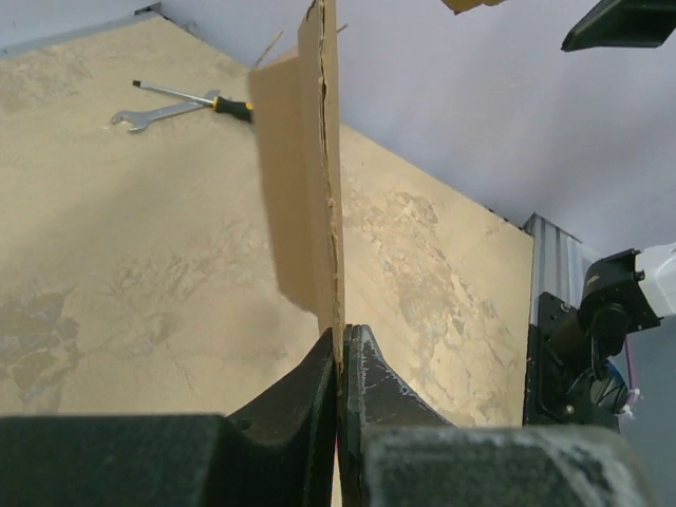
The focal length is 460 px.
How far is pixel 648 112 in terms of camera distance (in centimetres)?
61.2

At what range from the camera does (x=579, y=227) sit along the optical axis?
754 millimetres

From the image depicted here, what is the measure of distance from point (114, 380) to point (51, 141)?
282 mm

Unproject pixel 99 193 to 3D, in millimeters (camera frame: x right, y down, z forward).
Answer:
(-235, -59, 468)

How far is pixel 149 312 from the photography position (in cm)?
40.3

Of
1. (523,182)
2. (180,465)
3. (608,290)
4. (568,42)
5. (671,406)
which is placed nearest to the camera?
(180,465)

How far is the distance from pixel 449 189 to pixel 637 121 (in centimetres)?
28.7

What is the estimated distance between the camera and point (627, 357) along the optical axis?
583mm

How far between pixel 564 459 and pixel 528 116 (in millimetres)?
739

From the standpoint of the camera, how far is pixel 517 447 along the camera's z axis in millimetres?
32

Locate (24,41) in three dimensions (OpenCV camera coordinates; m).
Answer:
(-0.388, -0.263, 0.594)

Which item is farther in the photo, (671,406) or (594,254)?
(594,254)

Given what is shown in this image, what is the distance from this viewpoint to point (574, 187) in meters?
0.72

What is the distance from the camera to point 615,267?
475 millimetres

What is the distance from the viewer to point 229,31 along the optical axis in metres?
0.78

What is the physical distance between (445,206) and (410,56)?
23.7 cm

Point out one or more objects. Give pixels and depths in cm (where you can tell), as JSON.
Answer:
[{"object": "wrench", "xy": [156, 111], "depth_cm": 57.9}, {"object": "sheet", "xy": [315, 180]}, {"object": "screwdriver", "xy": [204, 97], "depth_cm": 63.6}]

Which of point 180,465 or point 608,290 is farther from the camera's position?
point 608,290
